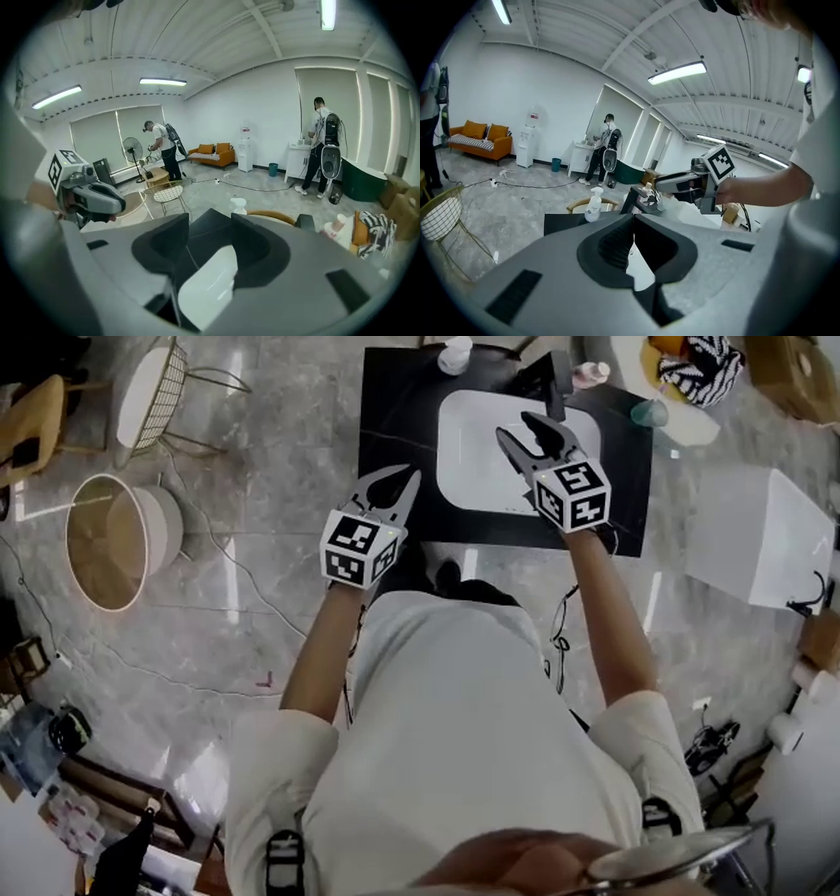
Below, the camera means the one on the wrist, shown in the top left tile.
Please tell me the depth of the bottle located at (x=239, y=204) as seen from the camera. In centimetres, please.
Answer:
Around 31.5 centimetres
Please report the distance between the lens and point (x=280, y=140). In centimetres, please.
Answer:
Around 199.7 centimetres
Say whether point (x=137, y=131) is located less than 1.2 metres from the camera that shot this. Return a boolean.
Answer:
False
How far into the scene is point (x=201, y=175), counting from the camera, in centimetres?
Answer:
Around 266.8 centimetres
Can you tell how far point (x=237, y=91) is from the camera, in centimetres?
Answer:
Around 226.9 centimetres
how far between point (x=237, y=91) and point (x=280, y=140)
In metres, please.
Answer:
Around 1.729 metres
